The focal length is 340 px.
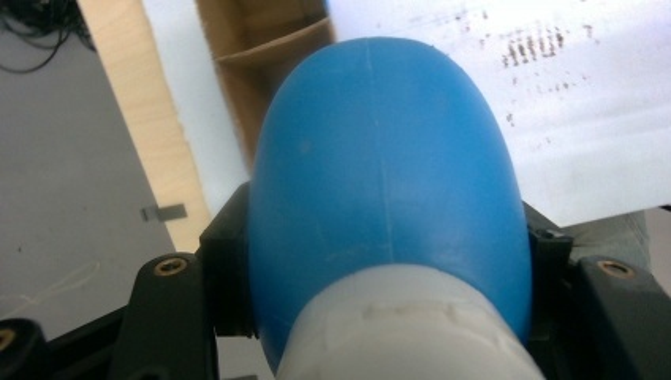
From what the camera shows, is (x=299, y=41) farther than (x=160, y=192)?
No

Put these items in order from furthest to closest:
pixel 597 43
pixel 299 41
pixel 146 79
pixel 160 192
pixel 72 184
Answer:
pixel 72 184
pixel 160 192
pixel 146 79
pixel 597 43
pixel 299 41

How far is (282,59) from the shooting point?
13.73 inches

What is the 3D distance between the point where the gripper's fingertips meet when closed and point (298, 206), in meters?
0.05

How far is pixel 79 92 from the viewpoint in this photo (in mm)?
1113

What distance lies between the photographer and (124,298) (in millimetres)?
1283

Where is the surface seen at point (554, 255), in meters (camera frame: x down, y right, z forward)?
(0.015, 0.049, 0.076)

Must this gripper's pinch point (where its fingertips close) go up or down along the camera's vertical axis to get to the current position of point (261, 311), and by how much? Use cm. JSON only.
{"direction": "down", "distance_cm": 1.9}

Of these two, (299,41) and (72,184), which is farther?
(72,184)

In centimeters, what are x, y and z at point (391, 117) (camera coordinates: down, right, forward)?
(-1.6, 1.2, 7.4)

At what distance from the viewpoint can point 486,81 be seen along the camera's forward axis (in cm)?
42.2

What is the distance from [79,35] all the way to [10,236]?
2.550 ft

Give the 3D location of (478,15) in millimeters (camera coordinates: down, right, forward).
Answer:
(-208, 169, 405)

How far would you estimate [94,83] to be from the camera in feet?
3.62

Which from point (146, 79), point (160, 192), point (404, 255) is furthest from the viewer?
point (160, 192)

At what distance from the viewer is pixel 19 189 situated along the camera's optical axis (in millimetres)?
1201

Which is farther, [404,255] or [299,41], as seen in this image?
[299,41]

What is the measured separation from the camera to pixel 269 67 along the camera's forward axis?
377 mm

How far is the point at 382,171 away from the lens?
0.229 ft

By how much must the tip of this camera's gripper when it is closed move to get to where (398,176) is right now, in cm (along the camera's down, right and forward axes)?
(-1.0, 0.3, -4.4)

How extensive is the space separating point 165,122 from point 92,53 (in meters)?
0.88

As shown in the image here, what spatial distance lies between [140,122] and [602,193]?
630 millimetres

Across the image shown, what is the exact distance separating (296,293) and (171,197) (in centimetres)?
48.9

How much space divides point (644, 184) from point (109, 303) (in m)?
1.58

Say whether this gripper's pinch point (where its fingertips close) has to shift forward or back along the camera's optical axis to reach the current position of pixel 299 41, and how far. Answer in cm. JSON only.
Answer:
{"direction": "forward", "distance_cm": 16.7}

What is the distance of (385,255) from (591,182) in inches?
19.65

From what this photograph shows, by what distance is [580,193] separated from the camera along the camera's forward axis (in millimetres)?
448
